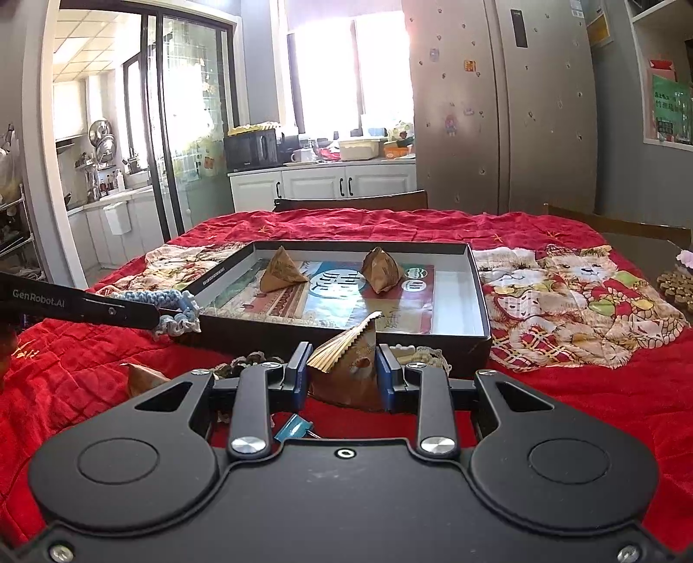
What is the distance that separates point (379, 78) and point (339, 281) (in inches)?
85.04

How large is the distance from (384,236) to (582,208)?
1259mm

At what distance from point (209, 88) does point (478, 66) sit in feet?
6.29

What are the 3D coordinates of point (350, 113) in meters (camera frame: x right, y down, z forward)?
(0.041, -1.184, 2.211)

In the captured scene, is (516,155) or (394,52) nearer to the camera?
(516,155)

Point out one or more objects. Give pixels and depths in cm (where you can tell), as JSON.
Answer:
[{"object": "brown pyramid packet", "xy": [351, 368], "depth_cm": 12.9}, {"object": "blue clip", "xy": [293, 427], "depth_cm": 19.7}, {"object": "black shallow box", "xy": [329, 336]}]

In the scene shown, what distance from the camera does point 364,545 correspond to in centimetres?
3.3

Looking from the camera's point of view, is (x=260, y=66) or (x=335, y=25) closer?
(x=335, y=25)

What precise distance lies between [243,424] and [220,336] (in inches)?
9.54

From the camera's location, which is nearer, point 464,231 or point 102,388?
point 102,388

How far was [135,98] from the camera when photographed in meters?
2.71

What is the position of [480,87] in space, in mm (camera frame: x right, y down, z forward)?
(603, -822, 1173)

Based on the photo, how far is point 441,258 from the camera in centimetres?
41.5

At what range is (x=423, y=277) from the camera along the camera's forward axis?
0.39 meters

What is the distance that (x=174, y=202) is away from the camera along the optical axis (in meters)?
1.85

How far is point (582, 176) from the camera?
3.787ft

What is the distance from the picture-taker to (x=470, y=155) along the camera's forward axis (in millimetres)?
1318

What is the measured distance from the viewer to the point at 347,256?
0.45m
